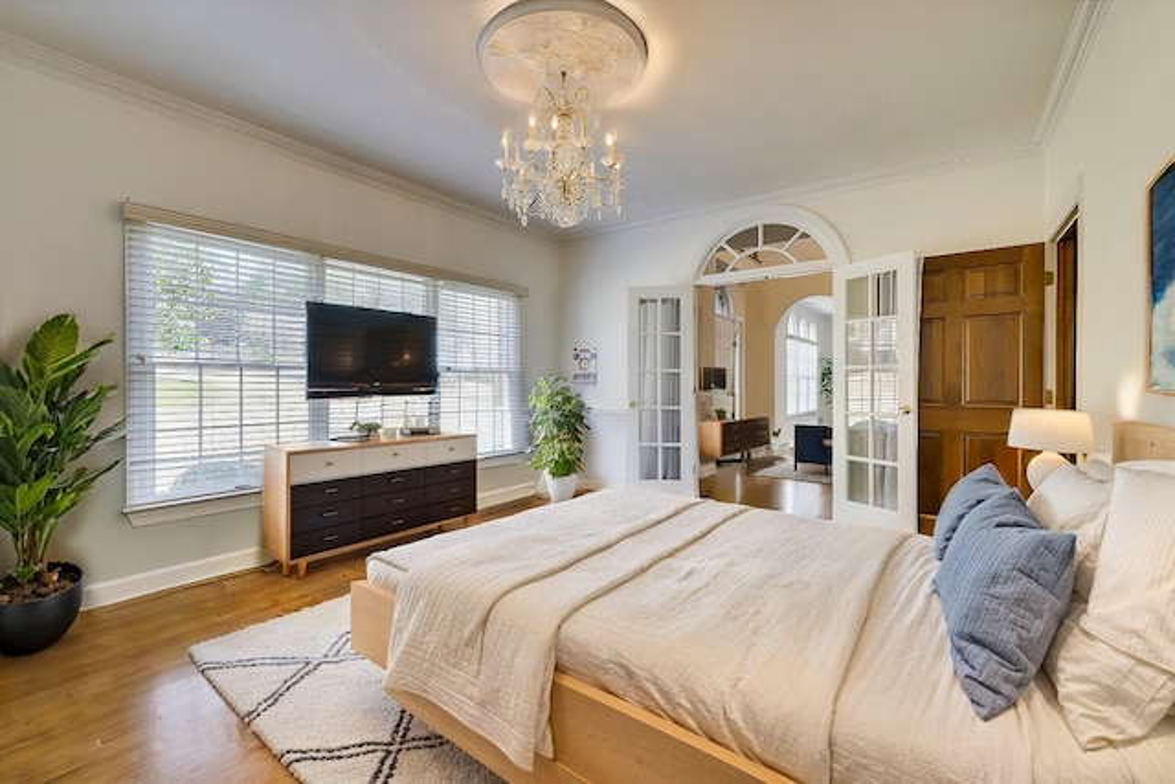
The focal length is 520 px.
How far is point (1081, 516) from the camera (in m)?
1.38
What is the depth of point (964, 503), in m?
1.80
